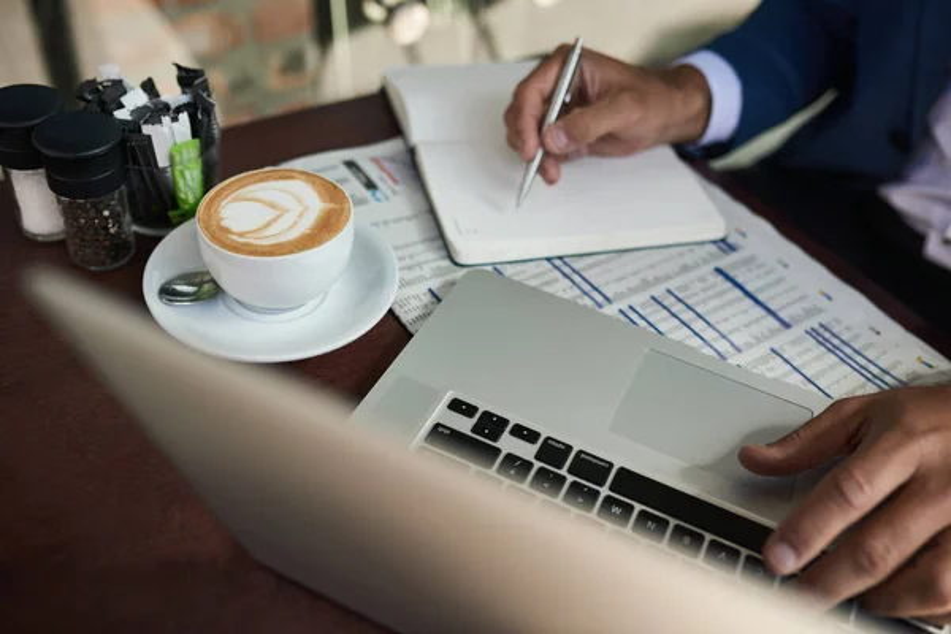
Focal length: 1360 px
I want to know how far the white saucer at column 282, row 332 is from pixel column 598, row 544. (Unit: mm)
348 mm
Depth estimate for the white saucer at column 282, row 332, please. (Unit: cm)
81.8 cm
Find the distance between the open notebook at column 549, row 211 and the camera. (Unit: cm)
93.6 cm
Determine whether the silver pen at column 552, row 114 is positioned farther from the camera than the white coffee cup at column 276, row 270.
yep
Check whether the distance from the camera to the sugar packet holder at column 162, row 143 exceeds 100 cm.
nope
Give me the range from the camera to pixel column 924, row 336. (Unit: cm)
90.5 cm
